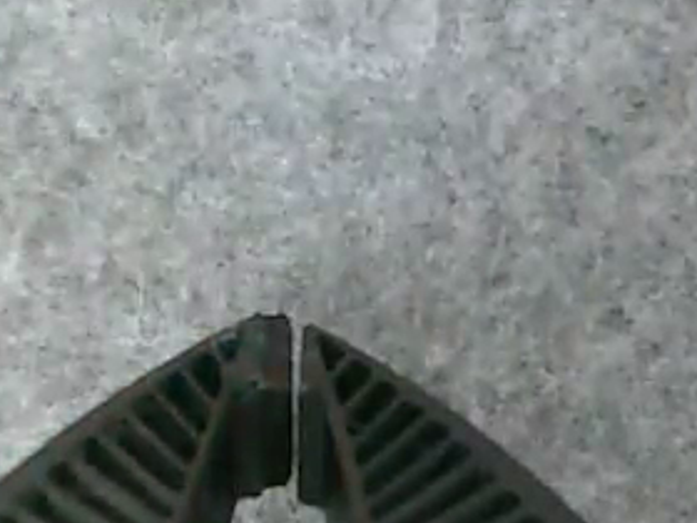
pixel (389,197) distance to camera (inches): 6
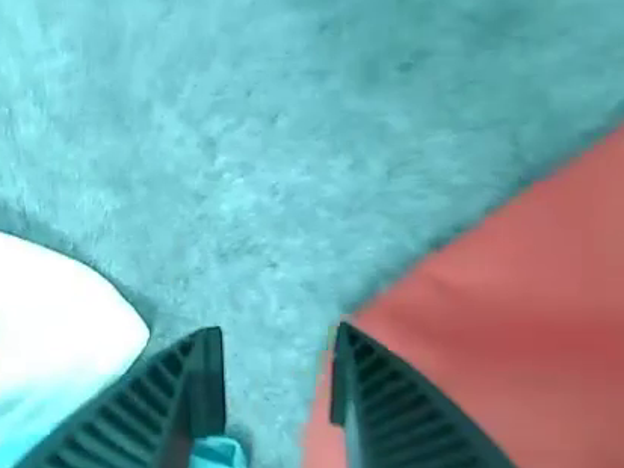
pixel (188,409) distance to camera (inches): 5
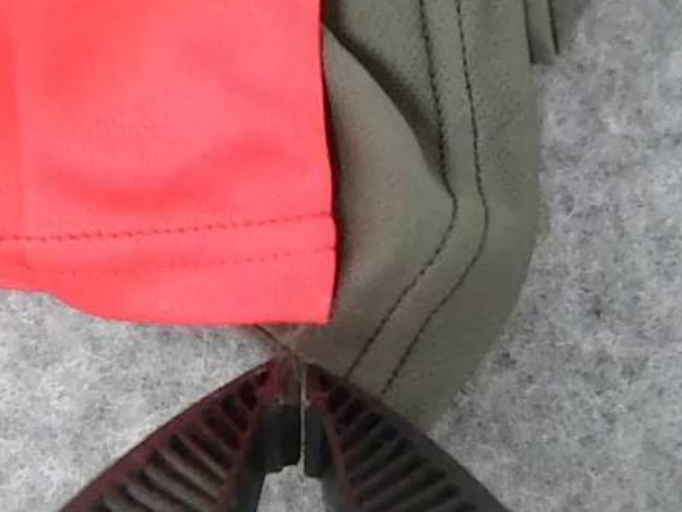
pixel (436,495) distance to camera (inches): 4
